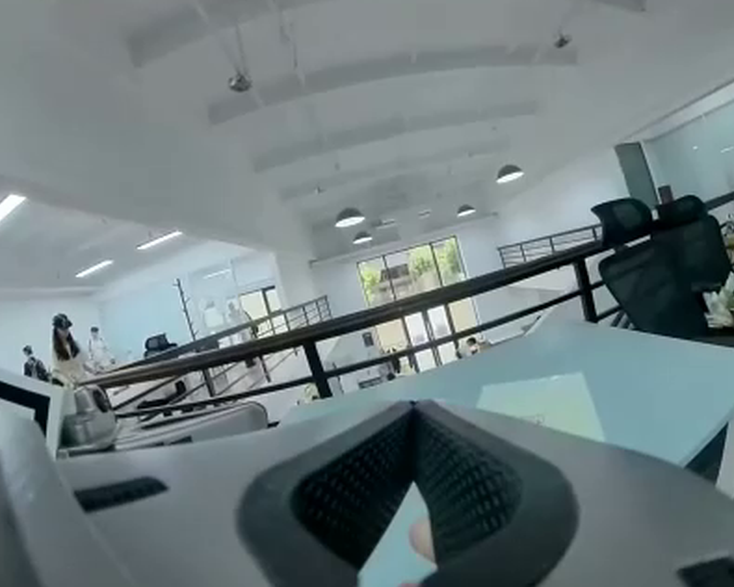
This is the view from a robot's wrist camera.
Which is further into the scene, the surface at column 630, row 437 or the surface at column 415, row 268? Between the surface at column 630, row 437 and the surface at column 415, row 268, the object deeper in the scene is the surface at column 415, row 268.
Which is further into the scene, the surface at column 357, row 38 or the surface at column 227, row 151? Between the surface at column 357, row 38 and the surface at column 227, row 151, the object deeper in the scene is the surface at column 227, row 151.
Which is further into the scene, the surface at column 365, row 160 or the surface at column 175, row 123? Between the surface at column 365, row 160 and the surface at column 175, row 123, the object deeper in the scene is the surface at column 365, row 160.
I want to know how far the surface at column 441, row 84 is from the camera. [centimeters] In this image, the depth of the surface at column 441, row 84 is roughly 339 centimetres.
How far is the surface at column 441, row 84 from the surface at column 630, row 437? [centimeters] From the surface at column 441, row 84 to the surface at column 630, row 437 it is 461 centimetres.
